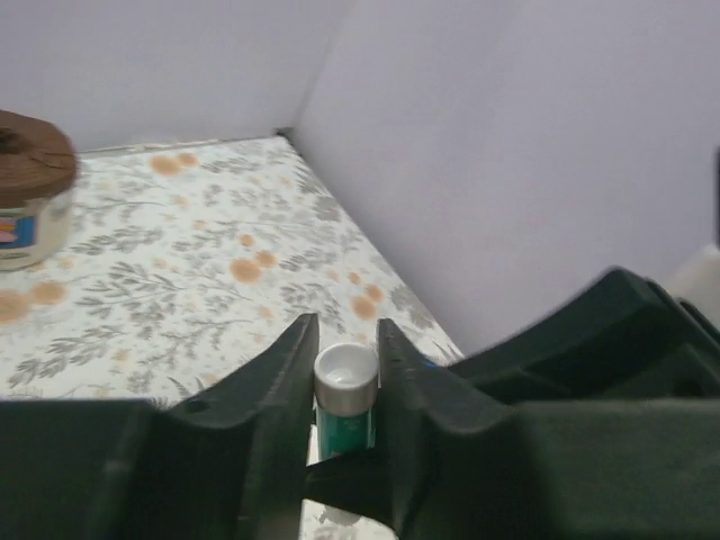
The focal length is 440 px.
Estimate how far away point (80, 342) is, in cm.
43.8
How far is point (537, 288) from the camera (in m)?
0.631
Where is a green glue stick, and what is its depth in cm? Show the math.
Pixel: (349, 366)
Edge pixels: (346, 343), (346, 452)
Apparent span = 452 − 343 = 109 px
True span ≈ 3.5 cm
Distance from the camera = focal length × true span / apparent span = 440 × 3.5 / 109 = 14.1 cm
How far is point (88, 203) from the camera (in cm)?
53.5
